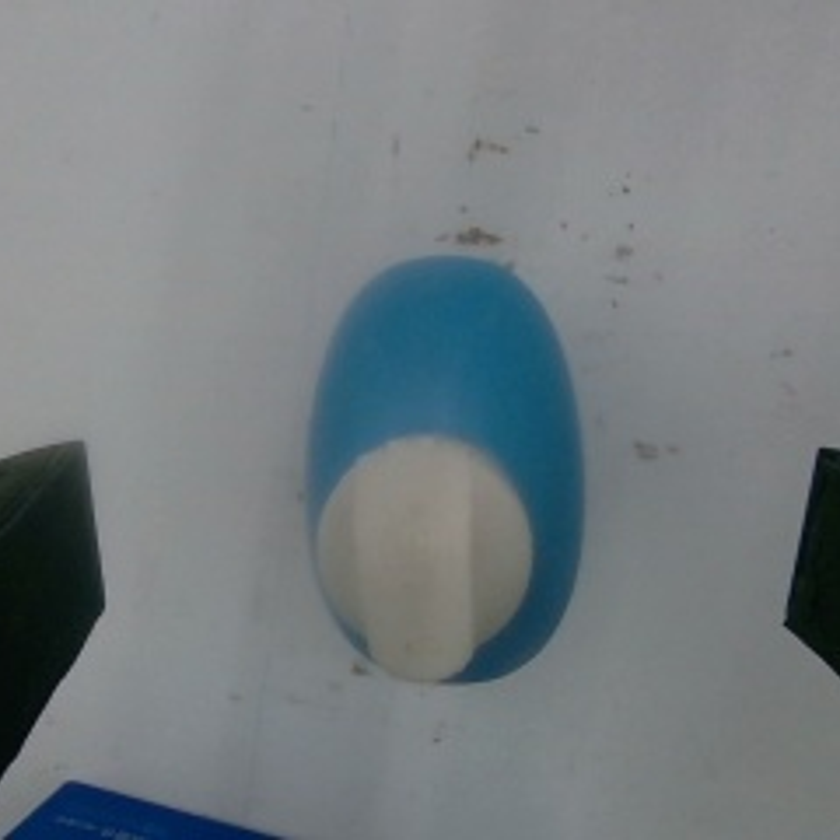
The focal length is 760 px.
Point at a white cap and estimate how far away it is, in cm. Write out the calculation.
Location: (421, 530)
Opposite edges: (348, 475), (501, 629)
Apparent span = √((501 − 348)² + (629 − 475)²) = 217 px
Physical span ≈ 3.2 cm
Distance = focal length × physical span / apparent span = 760 × 3.2 / 217 = 11.2 cm
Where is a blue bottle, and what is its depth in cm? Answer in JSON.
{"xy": [442, 446], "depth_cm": 11.7}
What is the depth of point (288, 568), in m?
0.317
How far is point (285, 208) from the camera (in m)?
0.303
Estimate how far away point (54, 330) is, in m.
0.327
